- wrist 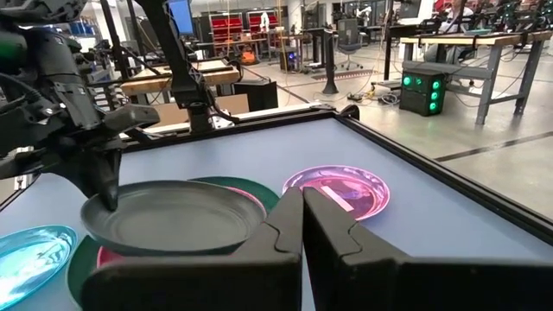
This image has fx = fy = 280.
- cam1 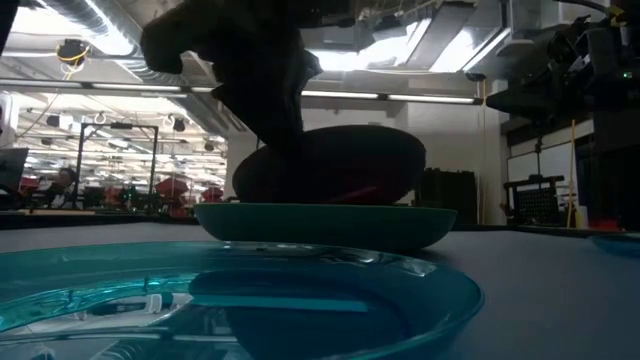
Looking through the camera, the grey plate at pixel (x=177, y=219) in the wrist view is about 0.310 meters away.
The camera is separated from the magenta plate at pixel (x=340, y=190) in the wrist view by 0.454 meters.
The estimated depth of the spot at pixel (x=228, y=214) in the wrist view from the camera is 0.325 meters.
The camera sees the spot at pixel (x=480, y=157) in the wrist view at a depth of 2.222 meters.
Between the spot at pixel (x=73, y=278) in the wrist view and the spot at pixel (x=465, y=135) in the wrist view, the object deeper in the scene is the spot at pixel (x=465, y=135) in the wrist view.
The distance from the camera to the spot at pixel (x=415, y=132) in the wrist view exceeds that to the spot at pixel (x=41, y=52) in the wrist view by 2.513 meters.
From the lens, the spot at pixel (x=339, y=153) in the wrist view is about 0.593 meters away.
